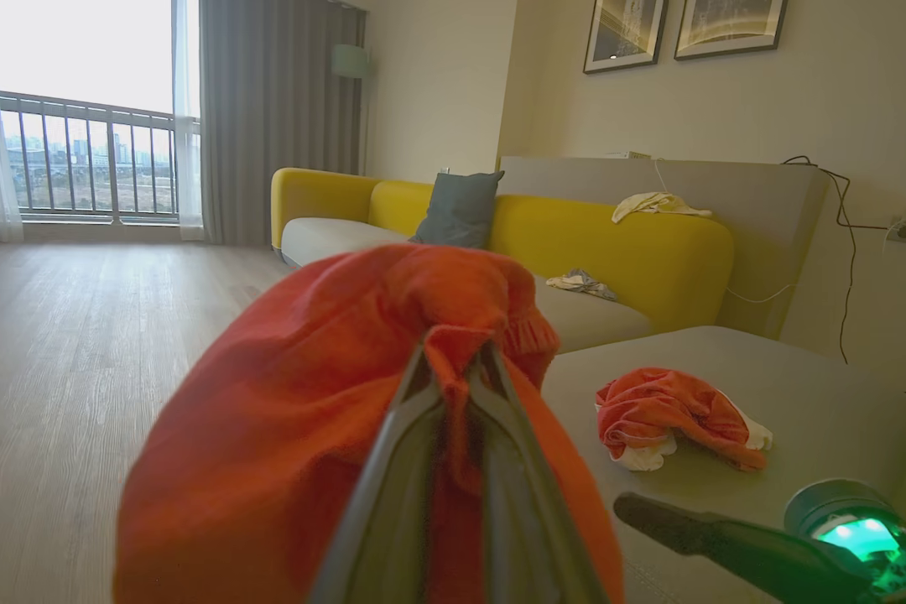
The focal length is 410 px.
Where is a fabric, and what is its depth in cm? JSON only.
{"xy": [278, 103], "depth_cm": 313.4}
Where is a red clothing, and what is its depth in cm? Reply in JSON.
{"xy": [658, 399], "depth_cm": 46.7}
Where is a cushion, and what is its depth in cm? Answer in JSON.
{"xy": [457, 223], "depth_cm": 185.4}
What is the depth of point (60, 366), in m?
1.208
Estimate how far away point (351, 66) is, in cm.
303.8
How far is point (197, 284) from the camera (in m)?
2.102
